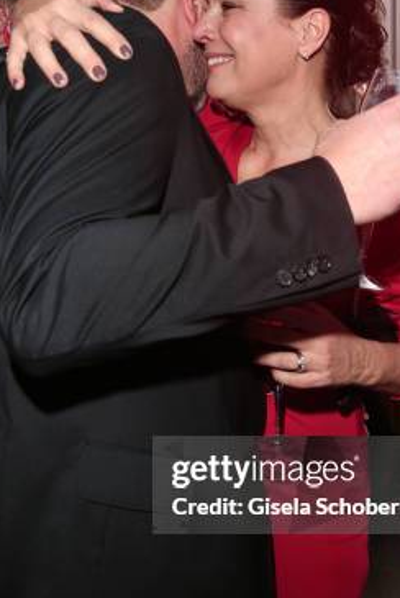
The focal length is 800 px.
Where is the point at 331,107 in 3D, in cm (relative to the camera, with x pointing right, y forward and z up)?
(29, 178, 43)

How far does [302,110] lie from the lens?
68.7 inches

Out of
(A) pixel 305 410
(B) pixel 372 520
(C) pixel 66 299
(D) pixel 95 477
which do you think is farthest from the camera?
(B) pixel 372 520

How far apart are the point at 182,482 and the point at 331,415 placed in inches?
24.1

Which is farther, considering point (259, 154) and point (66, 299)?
point (259, 154)

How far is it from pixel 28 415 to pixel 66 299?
269 millimetres

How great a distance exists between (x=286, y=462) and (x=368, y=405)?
334mm

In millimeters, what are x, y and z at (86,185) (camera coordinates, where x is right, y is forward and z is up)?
(-113, 799, 112)

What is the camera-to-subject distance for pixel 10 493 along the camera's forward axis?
100cm

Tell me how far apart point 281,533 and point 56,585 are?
24.5 inches

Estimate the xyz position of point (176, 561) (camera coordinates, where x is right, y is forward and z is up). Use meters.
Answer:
(-0.03, 1.05, -0.35)

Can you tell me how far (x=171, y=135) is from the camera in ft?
2.93

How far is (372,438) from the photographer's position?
2.02m

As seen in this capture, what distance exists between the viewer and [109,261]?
2.53 feet

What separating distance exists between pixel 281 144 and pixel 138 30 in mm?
869

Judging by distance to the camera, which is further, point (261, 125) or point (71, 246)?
point (261, 125)

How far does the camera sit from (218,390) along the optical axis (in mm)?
1058

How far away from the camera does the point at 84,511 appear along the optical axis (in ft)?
3.28

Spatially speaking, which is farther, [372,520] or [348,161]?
[372,520]

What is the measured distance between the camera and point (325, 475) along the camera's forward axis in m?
1.53

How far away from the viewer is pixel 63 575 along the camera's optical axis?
1015 mm

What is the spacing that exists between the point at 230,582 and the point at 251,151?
106cm

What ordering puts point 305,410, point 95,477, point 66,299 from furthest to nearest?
point 305,410 → point 95,477 → point 66,299
